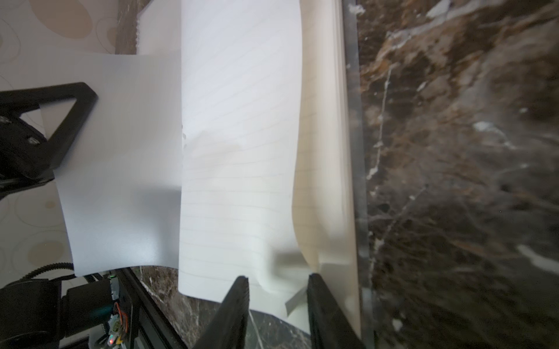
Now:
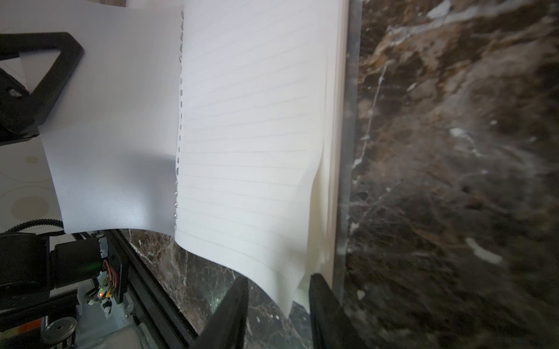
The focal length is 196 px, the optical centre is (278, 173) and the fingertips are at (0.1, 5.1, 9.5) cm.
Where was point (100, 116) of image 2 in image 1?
[110, 154]
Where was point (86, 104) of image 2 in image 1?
[96, 144]
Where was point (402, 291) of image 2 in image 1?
[448, 317]
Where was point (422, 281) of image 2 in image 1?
[471, 303]
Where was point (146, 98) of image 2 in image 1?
[153, 134]
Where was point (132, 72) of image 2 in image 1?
[140, 111]
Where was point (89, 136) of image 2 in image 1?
[99, 175]
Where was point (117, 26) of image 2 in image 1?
[127, 72]
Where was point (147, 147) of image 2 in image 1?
[155, 181]
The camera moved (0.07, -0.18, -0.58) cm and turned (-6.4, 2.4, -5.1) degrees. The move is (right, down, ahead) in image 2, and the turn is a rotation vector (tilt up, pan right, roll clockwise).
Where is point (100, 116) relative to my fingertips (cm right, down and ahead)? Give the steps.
In image 1: (110, 154)
Lens distortion: small
Without the rotation = (110, 154) rotated by (6.4, -2.4, 5.1) degrees = (95, 114)
Parallax in x = 95 - 100 = -5 px, too small to triangulate
Depth ≈ 19.0 cm
Right of the camera ≈ -17.3 cm
Down from the camera ≈ -5.2 cm
From the fingertips = (right, down, depth) - fingertips = (-17.3, -5.2, 19.0) - (0.1, 5.1, 9.5) = (-17.4, -10.3, 9.5) cm
If I closed now, would that point be between the fingertips? no
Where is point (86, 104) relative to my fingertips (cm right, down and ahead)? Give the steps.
In image 1: (96, 144)
Lens distortion: small
Without the rotation = (96, 144) rotated by (6.4, -2.4, 5.1) degrees = (79, 102)
Parallax in x = 79 - 86 = -7 px, too small to triangulate
Depth ≈ 18.5 cm
Right of the camera ≈ -18.3 cm
Down from the camera ≈ -6.1 cm
From the fingertips = (right, down, depth) - fingertips = (-18.3, -6.1, 18.5) - (0.1, 5.1, 9.5) = (-18.4, -11.2, 9.0) cm
If I closed now, would that point be between the fingertips? no
